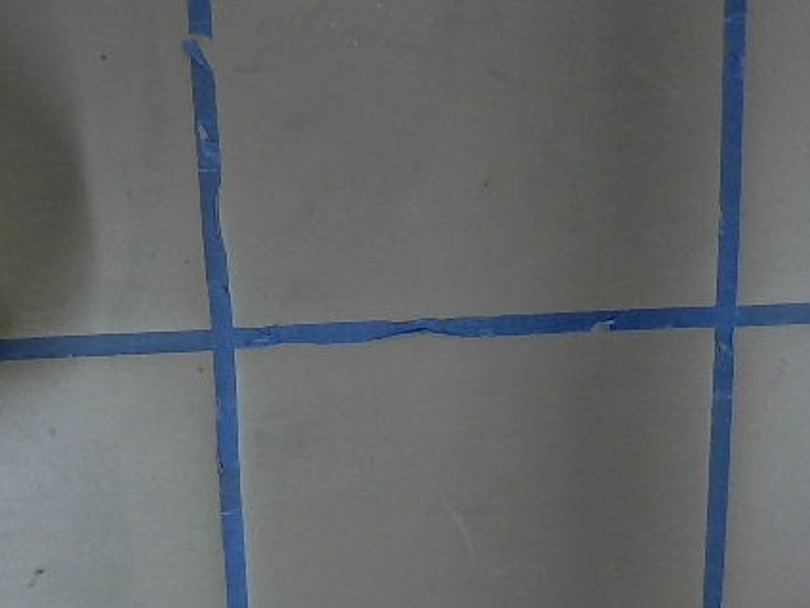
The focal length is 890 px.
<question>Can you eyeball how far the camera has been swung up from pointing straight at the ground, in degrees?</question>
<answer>11 deg</answer>
